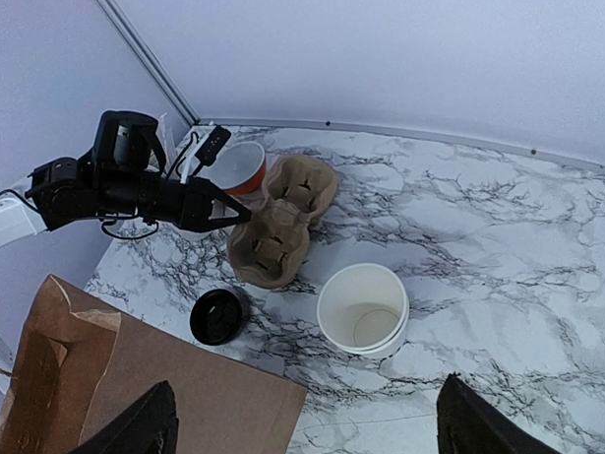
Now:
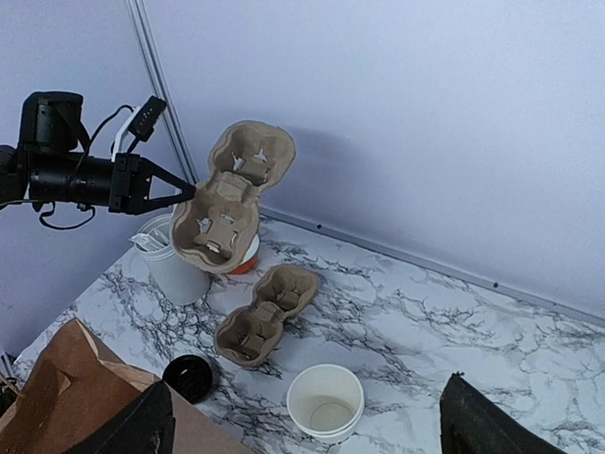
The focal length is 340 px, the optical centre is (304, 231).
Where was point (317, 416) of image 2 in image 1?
[360, 329]
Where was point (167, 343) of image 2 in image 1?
[191, 283]
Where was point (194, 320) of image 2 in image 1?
[213, 252]
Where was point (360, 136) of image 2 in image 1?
[345, 11]
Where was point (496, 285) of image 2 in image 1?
[534, 151]
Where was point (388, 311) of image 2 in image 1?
[419, 196]
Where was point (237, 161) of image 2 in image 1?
moved
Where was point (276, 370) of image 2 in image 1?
[309, 285]
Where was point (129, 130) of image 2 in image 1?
moved
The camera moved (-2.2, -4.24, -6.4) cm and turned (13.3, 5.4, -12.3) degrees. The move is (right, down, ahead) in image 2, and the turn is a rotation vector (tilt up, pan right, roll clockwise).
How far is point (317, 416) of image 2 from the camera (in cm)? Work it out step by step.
Match in image 1: (360, 329)
Lens distortion: too large to triangulate
Estimated depth ≈ 43.6 cm
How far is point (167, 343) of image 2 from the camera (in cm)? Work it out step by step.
Match in image 1: (191, 283)
Lens distortion: too large to triangulate
Estimated depth ≈ 58.4 cm
